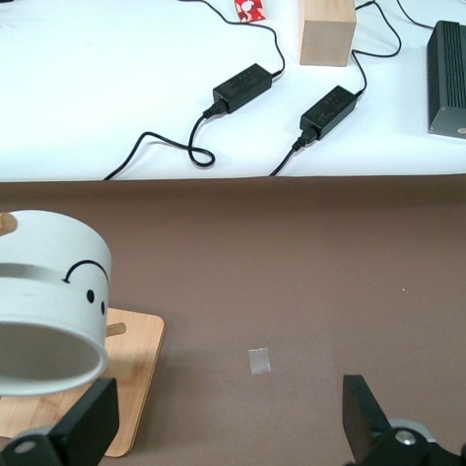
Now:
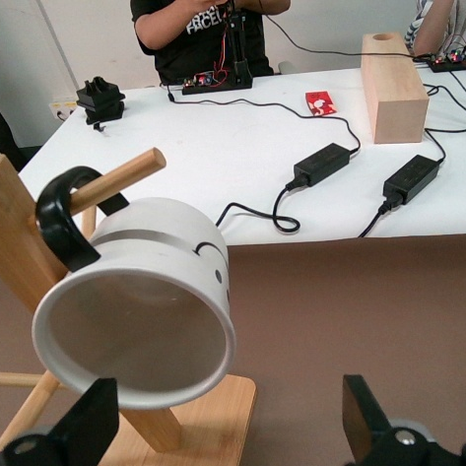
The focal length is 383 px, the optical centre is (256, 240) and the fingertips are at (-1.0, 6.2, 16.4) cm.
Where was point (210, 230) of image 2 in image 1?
[86, 243]
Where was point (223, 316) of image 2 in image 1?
[91, 341]
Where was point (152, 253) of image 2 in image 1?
[18, 295]
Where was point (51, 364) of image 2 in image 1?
out of view
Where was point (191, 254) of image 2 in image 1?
[60, 285]
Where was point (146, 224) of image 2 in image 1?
[14, 255]
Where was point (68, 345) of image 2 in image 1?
out of view
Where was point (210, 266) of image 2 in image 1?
[81, 289]
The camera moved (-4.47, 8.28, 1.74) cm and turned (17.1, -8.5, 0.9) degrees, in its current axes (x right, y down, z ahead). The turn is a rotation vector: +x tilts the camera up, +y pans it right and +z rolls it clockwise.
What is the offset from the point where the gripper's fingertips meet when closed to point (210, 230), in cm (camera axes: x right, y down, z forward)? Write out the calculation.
Same point in image 1: (86, 243)
Lens distortion: small
Corrected for the turn = (86, 243) rotated by (-17.1, 8.5, -0.9) degrees = (145, 360)
Parallax in y = 360 - 230 = 130 px
Pixels from centre = 360 - 240 = 120 px
Depth = (focal length · move down - pixels from centre · move ahead) / parallax = (383 · 8.28 - 120 · 1.74) / 130 = (3171.24 - 208.8) / 130 = 2962.44 / 130 = 22.8 cm
Right of the camera = (x - centre x) · depth / focal length = (210 - 256) · 22.8 / 383 = -2.7 cm
Down from the camera = (y - centre y) · depth / focal length = (230 - 240) · 22.8 / 383 = -0.6 cm
Offset = (right, down, depth) - fingertips = (-2.7, -0.6, 22.8) - (-1.0, 6.2, 16.4) = (-1.7, -6.8, 6.4) cm
Between the fingers? no
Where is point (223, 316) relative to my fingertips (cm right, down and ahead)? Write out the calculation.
Same point in image 1: (91, 341)
Lens distortion: small
Corrected for the turn = (91, 341) rotated by (-17.1, 8.5, -0.9) degrees = (141, 471)
Parallax in y = 471 - 316 = 155 px
Pixels from centre = 471 - 240 = 231 px
Depth = (focal length · move down - pixels from centre · move ahead) / parallax = (383 · 8.28 - 231 · 1.74) / 155 = (3171.24 - 401.94) / 155 = 2769.3 / 155 = 17.9 cm
Right of the camera = (x - centre x) · depth / focal length = (223 - 256) · 17.9 / 383 = -1.5 cm
Down from the camera = (y - centre y) · depth / focal length = (316 - 240) · 17.9 / 383 = 3.6 cm
Offset = (right, down, depth) - fingertips = (-1.5, 3.6, 17.9) - (-1.0, 6.2, 16.4) = (-0.5, -2.6, 1.5) cm
Between the fingers? no
